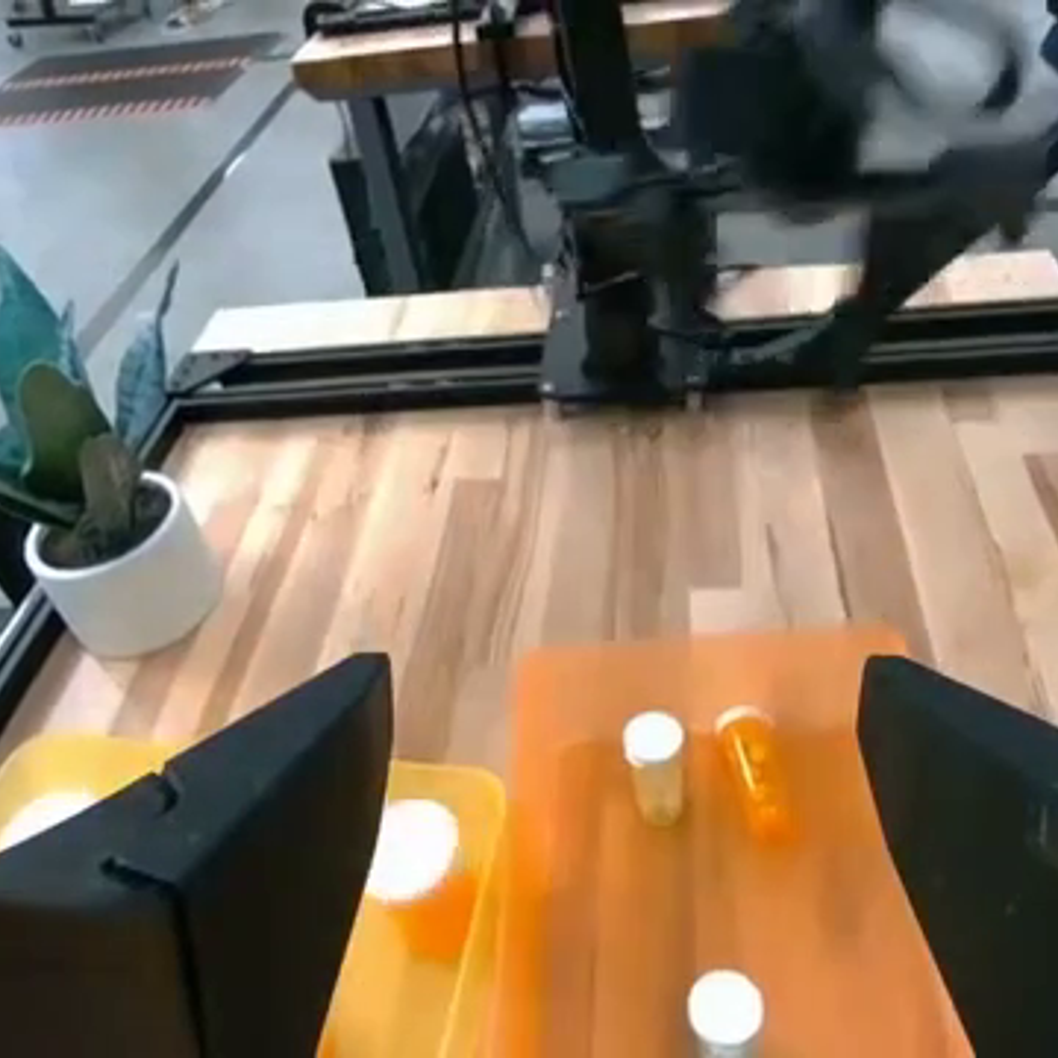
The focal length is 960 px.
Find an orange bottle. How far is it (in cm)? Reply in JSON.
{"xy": [745, 724], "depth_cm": 49.0}
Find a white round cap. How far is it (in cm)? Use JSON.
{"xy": [724, 997], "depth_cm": 34.7}
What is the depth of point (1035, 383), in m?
0.69
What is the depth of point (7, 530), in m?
0.66
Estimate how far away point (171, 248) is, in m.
3.15
